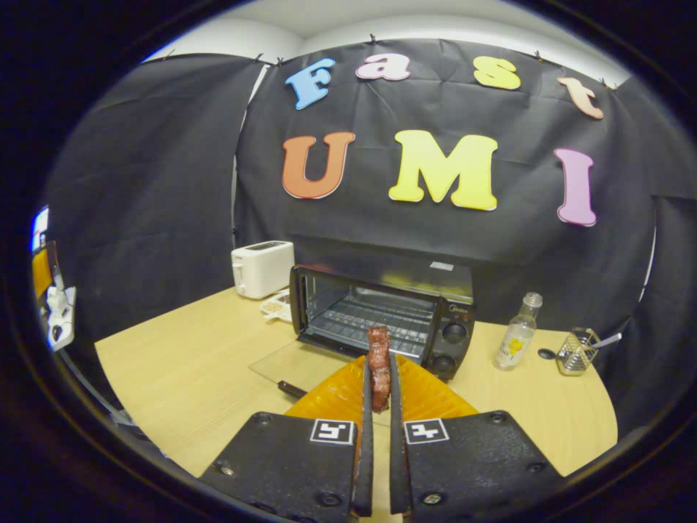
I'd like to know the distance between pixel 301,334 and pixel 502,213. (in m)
0.693
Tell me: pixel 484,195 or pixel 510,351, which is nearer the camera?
pixel 510,351
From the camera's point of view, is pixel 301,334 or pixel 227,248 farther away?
pixel 227,248
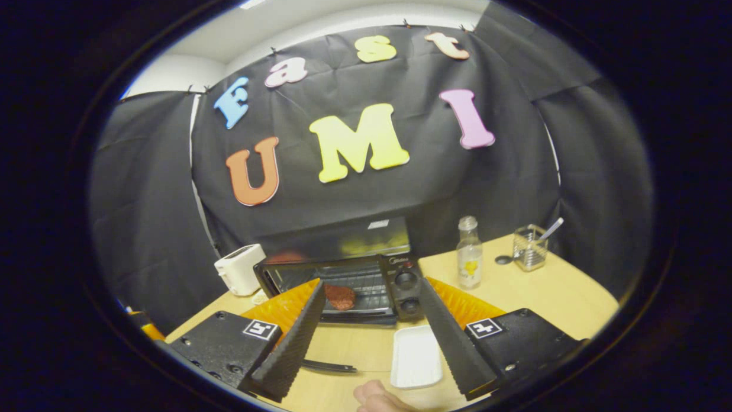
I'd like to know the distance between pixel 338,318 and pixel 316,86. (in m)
0.984
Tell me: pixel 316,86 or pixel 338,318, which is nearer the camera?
pixel 338,318
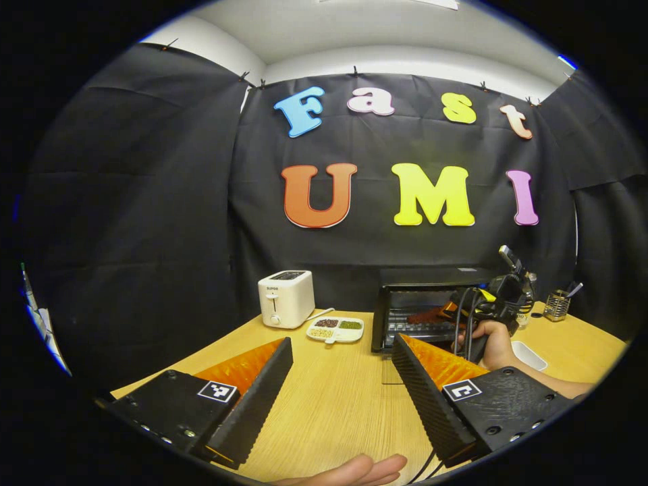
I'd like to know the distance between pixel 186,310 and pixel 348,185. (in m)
0.832
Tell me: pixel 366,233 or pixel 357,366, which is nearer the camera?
pixel 357,366
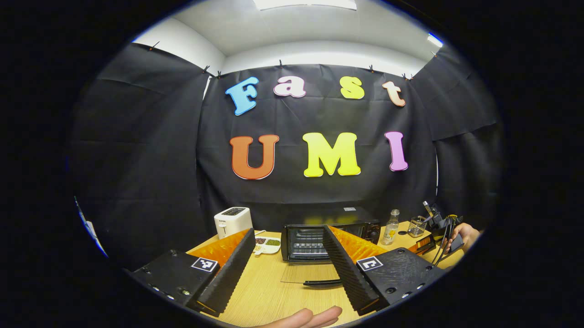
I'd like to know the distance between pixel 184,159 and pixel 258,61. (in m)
1.121
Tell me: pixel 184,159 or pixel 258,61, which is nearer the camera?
pixel 184,159
